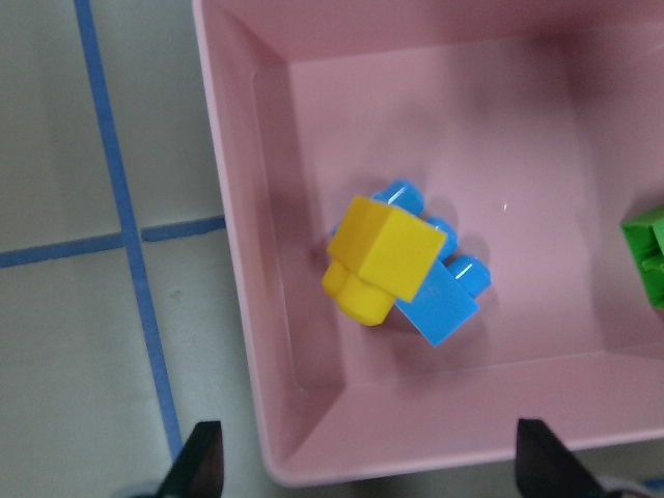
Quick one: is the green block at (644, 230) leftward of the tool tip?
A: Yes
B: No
B
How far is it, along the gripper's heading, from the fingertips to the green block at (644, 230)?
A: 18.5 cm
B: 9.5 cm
A
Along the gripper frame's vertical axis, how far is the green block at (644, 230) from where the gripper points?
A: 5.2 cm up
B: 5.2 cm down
A
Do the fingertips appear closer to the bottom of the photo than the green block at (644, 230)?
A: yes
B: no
A
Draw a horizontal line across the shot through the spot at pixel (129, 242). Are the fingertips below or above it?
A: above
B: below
B
